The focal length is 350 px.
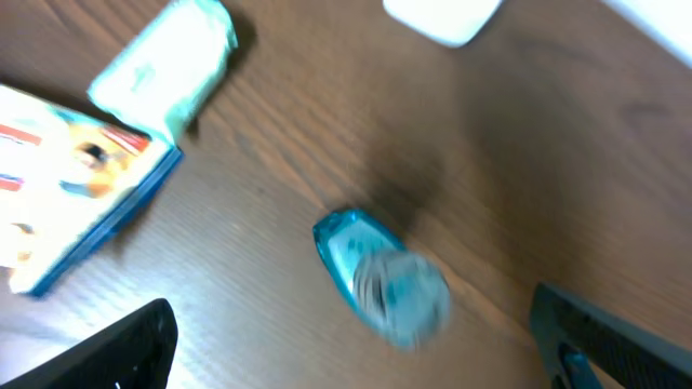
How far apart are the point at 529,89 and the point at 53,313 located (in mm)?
450

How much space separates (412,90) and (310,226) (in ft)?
0.505

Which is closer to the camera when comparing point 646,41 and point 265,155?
point 265,155

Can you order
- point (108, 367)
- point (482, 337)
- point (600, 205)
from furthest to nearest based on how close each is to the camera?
point (600, 205) > point (482, 337) > point (108, 367)

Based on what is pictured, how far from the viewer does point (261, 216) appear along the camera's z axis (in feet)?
0.963

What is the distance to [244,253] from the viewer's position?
0.289 meters

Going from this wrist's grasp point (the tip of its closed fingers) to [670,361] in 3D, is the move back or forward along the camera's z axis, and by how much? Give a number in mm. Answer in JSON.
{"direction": "back", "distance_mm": 38}

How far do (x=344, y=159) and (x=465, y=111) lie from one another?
123 millimetres

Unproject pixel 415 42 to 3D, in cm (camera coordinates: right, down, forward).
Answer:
(6.8, -14.0, 32.5)

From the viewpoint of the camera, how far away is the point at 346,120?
310 millimetres

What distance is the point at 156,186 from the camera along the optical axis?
279 mm

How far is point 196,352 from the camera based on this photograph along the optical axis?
0.277m

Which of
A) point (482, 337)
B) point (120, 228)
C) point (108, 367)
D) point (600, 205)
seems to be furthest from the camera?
point (600, 205)

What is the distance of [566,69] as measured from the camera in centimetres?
34.2

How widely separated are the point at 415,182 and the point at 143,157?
8.85 inches

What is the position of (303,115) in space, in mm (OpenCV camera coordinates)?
(-34, -68, 306)

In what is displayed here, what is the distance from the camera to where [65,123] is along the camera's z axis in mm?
248

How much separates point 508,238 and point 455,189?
0.067m

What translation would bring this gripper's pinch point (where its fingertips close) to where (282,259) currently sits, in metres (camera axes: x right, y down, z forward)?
(-0.050, 0.021, 0.198)

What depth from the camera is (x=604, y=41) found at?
0.349 m

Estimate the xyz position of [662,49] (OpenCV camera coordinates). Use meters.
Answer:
(0.326, -0.147, 0.356)

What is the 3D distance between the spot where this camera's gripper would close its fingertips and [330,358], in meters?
0.221

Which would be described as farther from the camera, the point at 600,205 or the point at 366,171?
the point at 600,205

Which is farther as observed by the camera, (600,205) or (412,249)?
(600,205)

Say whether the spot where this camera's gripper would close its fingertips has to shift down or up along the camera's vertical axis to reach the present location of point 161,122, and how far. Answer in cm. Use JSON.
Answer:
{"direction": "up", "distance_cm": 8.6}

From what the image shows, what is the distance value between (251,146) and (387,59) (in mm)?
146

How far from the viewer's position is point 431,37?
1.068 ft
